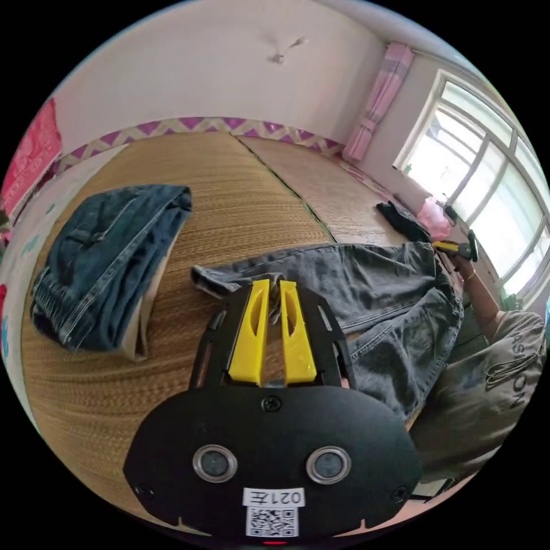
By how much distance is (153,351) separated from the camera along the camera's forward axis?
0.773 feet

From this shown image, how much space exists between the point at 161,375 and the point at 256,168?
1.03 m

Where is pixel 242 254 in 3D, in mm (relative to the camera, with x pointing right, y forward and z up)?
(-88, 417, 68)

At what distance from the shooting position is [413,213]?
166.6 cm

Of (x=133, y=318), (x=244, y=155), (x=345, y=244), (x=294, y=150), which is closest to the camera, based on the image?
(x=133, y=318)

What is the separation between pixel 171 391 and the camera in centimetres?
21.0

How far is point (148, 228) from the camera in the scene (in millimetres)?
276

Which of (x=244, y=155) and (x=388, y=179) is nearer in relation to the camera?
(x=244, y=155)

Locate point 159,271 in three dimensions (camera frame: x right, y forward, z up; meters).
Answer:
(-0.267, 0.314, 0.019)

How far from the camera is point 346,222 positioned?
711mm

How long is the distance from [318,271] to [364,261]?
0.22m

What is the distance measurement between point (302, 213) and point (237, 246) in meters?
0.34

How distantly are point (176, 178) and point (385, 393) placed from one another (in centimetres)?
106.8

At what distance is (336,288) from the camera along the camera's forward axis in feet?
1.44

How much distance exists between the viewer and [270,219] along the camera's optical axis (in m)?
0.53

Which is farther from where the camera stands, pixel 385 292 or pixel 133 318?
pixel 385 292

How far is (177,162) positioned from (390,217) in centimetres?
145.8

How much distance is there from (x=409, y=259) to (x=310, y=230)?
571mm

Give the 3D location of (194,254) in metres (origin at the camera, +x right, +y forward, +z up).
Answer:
(-0.207, 0.377, 0.064)

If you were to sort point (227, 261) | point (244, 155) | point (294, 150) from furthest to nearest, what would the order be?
point (294, 150)
point (244, 155)
point (227, 261)

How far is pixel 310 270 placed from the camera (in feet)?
1.45

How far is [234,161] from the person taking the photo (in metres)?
0.83
